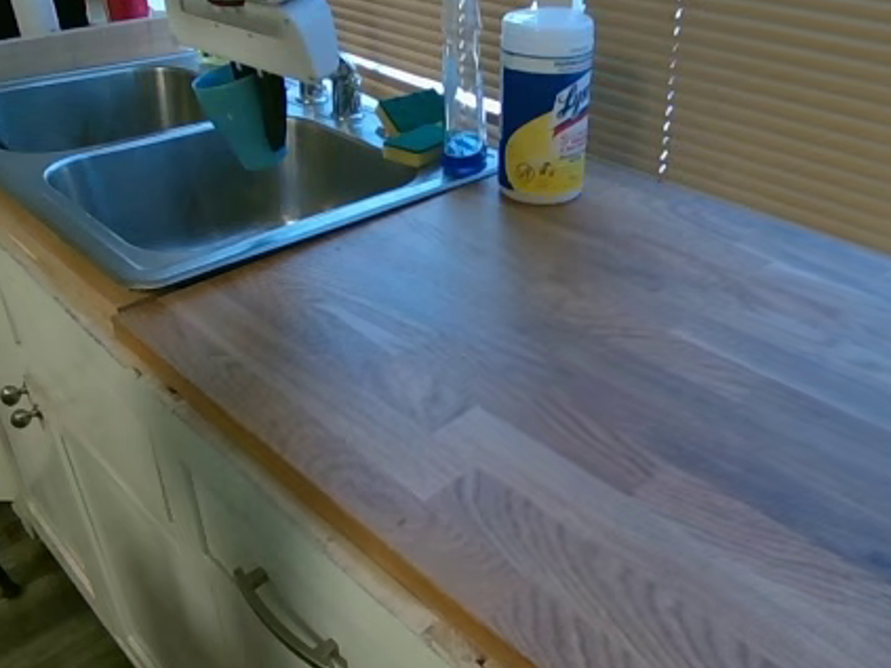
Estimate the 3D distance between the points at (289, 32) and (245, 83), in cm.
11.5
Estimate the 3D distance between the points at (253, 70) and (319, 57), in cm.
10.2
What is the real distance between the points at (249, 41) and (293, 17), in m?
0.083
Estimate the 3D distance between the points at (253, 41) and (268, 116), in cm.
8.8
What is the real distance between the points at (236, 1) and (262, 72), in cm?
7.7
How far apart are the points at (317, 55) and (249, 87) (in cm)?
12.3
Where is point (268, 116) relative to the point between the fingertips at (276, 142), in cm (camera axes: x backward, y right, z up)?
3.6, 0.0, 1.8
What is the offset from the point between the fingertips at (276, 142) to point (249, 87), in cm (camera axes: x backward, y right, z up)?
4.7, -1.6, 4.5
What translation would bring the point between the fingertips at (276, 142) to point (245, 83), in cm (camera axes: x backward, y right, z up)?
4.7, -2.0, 4.9
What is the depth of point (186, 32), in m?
0.832
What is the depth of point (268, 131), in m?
0.865
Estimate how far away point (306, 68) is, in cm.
76.0
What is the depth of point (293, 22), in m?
0.726
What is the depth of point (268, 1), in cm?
71.7
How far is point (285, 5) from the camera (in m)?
0.723
